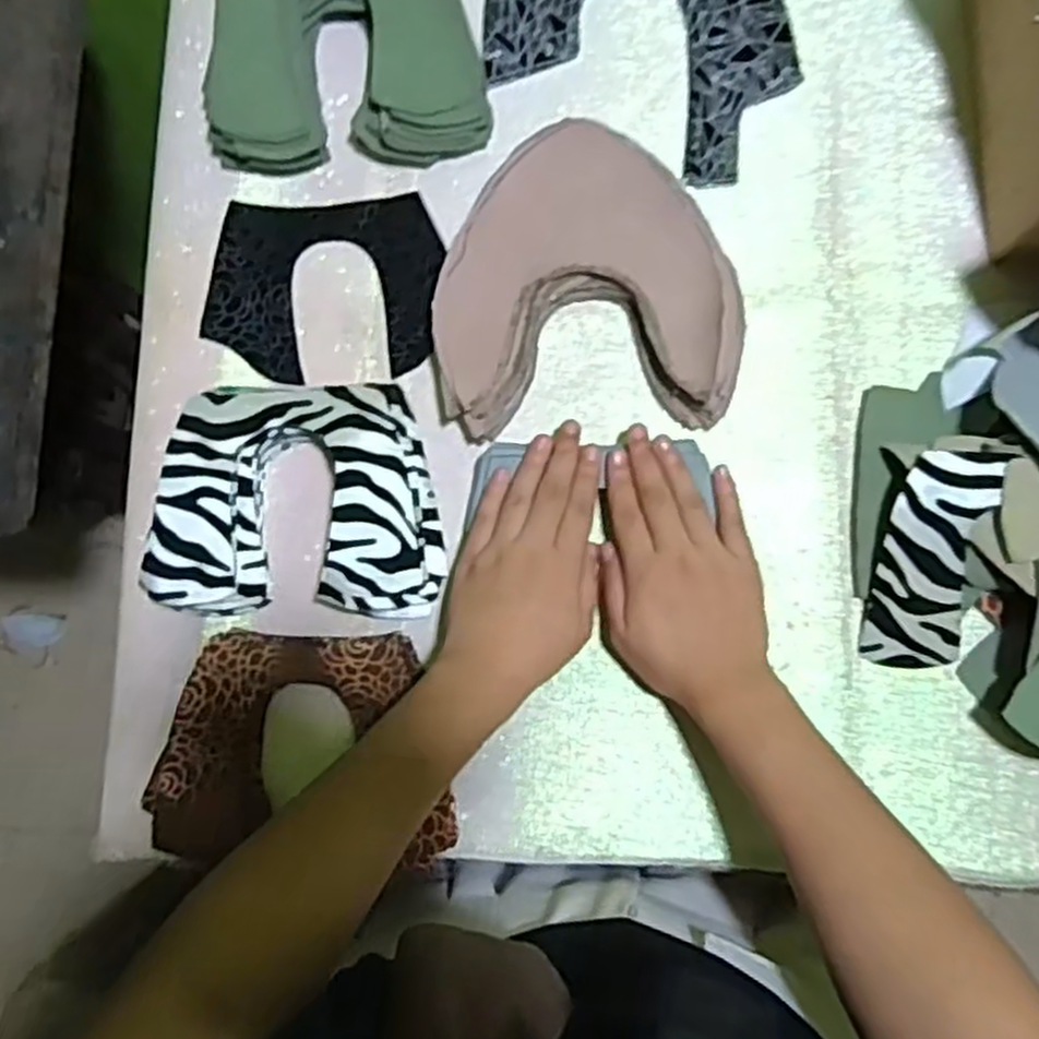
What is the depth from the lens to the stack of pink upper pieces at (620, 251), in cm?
52.6
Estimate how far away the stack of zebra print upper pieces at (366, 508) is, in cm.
52.2
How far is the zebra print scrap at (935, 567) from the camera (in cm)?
48.7
